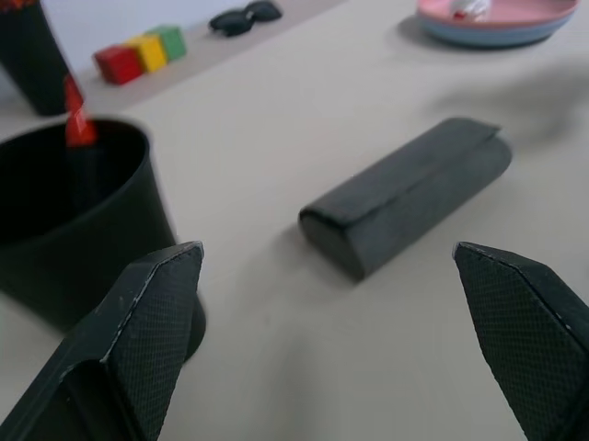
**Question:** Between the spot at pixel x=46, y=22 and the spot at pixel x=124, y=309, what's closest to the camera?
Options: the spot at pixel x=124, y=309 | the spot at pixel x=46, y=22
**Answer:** the spot at pixel x=124, y=309

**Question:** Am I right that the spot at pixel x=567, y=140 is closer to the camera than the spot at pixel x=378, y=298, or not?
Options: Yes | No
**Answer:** No

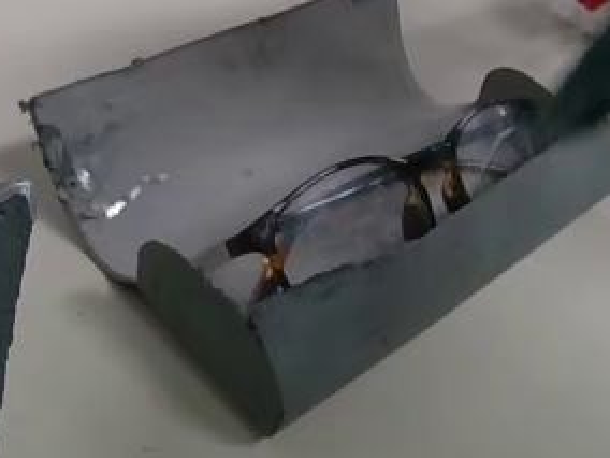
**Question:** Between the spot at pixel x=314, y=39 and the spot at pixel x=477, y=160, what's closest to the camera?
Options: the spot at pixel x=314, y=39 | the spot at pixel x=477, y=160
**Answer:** the spot at pixel x=477, y=160

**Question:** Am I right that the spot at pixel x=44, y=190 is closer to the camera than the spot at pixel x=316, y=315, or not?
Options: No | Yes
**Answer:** No

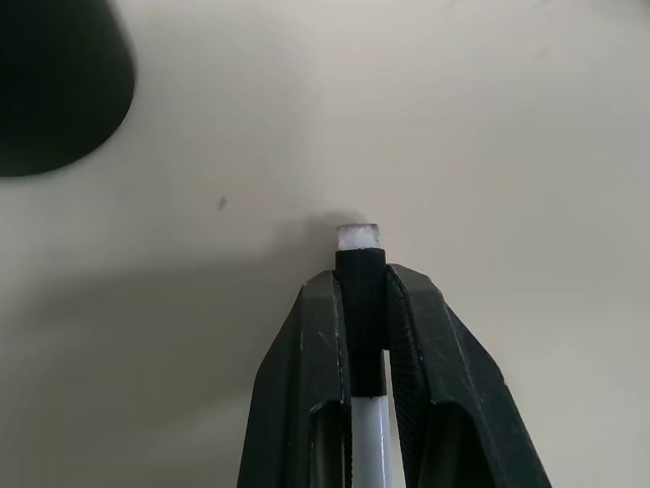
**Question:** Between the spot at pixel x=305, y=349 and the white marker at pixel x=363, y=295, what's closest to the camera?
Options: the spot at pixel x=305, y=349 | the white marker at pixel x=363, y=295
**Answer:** the spot at pixel x=305, y=349

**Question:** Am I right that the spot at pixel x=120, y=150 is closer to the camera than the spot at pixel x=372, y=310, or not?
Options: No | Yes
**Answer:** No

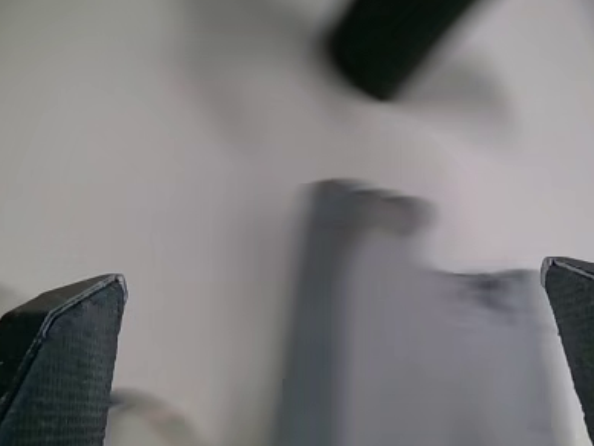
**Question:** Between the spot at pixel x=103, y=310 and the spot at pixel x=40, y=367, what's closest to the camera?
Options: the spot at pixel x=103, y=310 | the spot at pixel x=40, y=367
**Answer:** the spot at pixel x=40, y=367

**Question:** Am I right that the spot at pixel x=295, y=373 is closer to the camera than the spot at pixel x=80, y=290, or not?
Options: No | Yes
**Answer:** No

